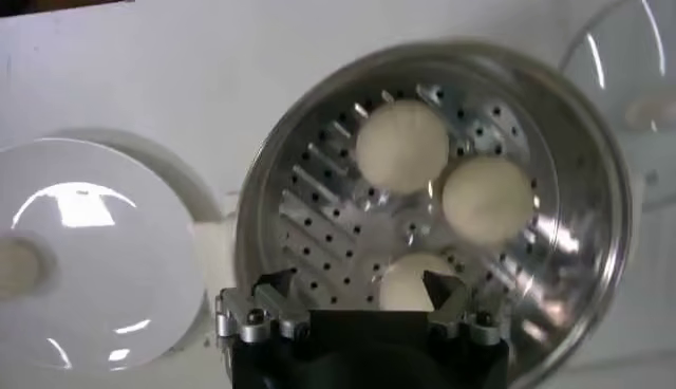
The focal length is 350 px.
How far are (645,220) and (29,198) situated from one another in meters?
0.87

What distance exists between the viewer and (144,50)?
0.40 metres

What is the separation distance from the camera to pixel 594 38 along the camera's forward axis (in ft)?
1.49

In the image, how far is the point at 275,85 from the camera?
1.409ft

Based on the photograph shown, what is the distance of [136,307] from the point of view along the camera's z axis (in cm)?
47.8

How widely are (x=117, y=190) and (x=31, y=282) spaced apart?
177mm

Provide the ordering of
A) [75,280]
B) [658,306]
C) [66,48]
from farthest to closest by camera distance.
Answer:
[658,306] → [75,280] → [66,48]

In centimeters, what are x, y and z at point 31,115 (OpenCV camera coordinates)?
(-36.9, -9.5, 40.8)

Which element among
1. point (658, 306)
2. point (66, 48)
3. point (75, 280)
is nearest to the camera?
point (66, 48)

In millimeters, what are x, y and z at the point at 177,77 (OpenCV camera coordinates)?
(-198, -143, 415)

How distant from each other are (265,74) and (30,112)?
11.06 inches

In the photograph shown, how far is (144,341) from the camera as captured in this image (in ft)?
1.61

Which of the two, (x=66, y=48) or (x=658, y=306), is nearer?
(x=66, y=48)

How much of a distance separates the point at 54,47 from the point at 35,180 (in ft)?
0.53

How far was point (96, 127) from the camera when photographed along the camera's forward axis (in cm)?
41.8

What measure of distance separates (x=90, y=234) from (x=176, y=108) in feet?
0.66

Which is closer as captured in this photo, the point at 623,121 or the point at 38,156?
the point at 38,156

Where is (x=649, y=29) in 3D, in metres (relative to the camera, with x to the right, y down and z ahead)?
(0.407, -0.221, 0.457)

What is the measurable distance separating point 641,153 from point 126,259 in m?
0.74

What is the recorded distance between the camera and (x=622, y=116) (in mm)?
483

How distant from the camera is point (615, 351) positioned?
1.637ft

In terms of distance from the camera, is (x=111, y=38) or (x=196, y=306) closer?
(x=111, y=38)

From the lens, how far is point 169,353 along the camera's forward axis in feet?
1.65
